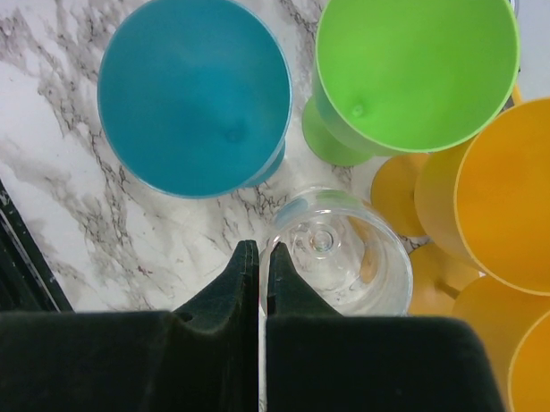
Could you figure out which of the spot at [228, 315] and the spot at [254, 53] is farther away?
the spot at [254, 53]
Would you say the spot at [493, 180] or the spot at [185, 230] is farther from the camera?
the spot at [185, 230]
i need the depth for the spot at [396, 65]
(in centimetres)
20.9 cm
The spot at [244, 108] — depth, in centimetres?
23.2 cm
